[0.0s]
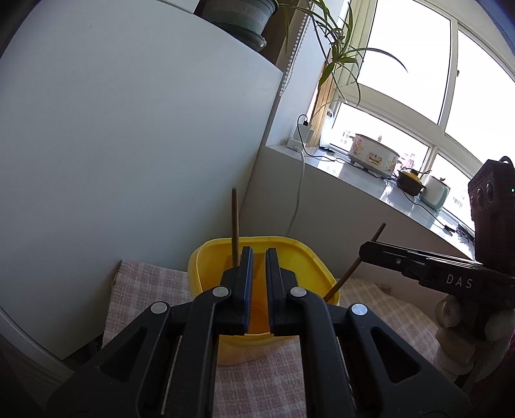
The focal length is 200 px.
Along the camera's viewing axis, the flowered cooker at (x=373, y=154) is 76.9cm out.
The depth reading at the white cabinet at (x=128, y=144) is 18.9cm.
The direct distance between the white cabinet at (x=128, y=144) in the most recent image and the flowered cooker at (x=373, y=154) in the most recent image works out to 90.1cm.
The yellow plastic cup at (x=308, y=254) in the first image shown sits 23.1cm from the camera.
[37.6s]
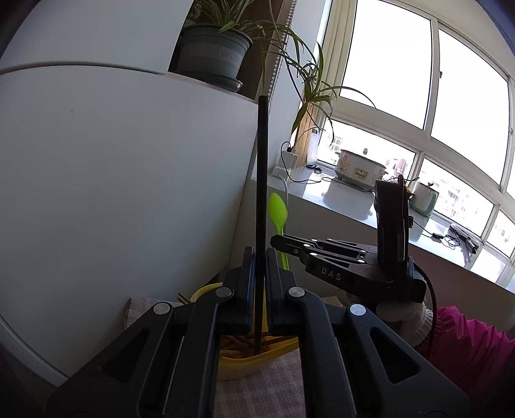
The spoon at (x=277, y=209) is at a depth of 23.9cm.
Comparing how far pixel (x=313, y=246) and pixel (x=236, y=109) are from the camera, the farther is pixel (x=236, y=109).
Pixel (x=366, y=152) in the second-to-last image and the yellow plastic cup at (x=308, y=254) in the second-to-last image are 76.6cm apart.
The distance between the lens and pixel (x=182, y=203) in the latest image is 33.8cm.
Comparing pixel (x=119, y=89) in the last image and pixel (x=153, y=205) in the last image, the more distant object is pixel (x=153, y=205) in the last image.
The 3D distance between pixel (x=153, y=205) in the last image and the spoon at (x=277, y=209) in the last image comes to 18.9cm.
